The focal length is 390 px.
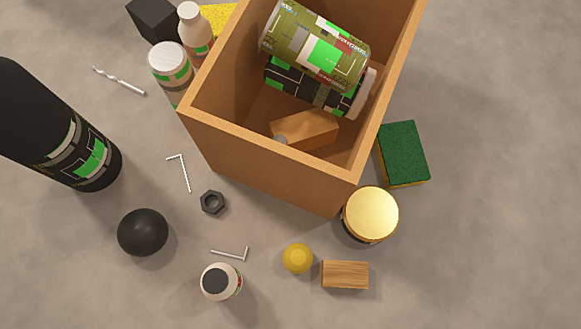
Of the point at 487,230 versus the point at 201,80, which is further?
the point at 487,230

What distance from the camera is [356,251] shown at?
1.910 ft

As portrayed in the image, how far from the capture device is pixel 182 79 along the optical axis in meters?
0.54

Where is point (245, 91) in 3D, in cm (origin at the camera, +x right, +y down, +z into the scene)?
(-6.5, -10.8, 57.4)

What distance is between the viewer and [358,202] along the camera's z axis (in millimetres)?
568

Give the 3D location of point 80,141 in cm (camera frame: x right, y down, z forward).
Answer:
(-25.8, -2.9, 49.3)

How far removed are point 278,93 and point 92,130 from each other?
11.10 inches

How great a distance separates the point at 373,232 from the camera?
1.822ft

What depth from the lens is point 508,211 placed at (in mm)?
603

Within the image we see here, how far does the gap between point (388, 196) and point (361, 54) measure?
8.82 inches

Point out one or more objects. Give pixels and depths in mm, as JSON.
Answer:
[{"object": "block", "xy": [307, 129], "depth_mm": 570}, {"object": "sponge", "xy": [401, 155], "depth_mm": 600}, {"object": "can", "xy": [171, 69], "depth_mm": 516}, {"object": "nut", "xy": [209, 195], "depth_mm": 591}]

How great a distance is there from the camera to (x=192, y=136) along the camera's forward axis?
469mm

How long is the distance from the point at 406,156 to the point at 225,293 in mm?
330

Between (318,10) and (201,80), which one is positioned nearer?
(201,80)

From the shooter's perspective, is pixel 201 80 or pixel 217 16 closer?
pixel 201 80

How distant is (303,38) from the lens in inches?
16.98

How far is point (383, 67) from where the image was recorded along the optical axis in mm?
672

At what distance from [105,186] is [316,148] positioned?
326mm
